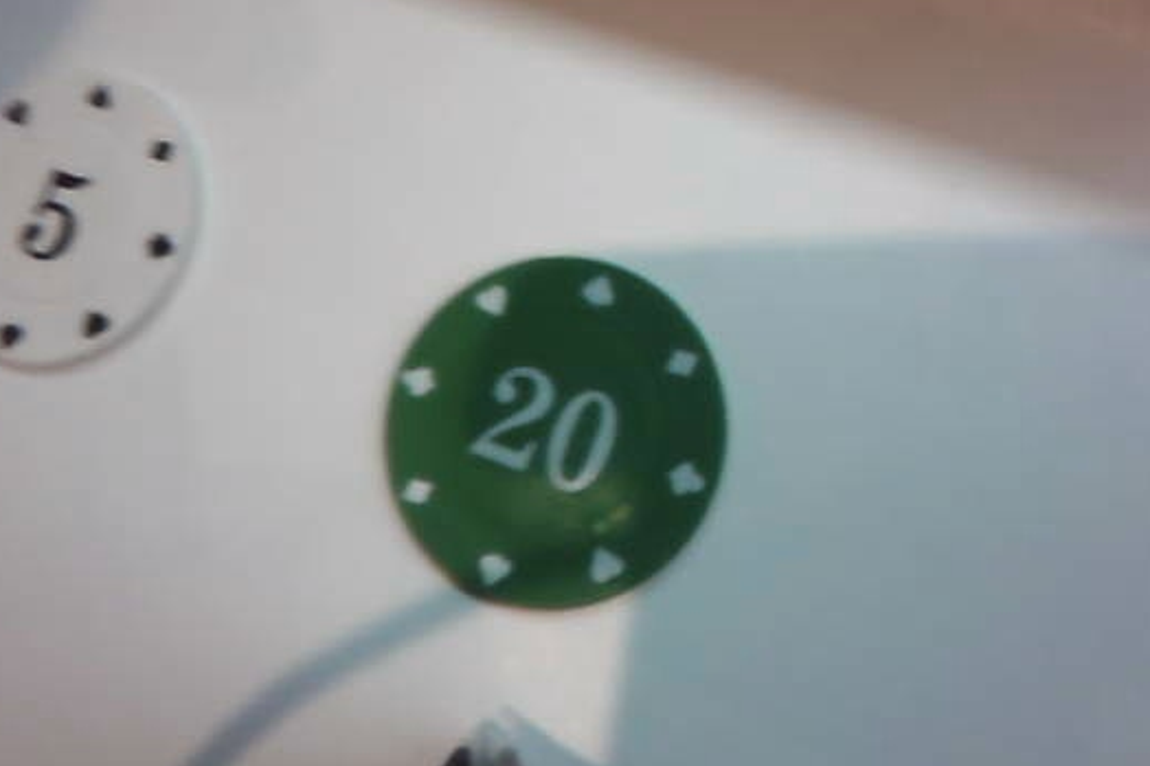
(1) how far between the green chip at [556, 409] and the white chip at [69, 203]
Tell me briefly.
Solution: Looks like 7.0 centimetres.
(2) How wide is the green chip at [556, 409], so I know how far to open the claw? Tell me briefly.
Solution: About 3.8 centimetres.
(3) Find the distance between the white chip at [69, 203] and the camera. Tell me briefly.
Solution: The camera is 12.9 centimetres from the white chip at [69, 203].
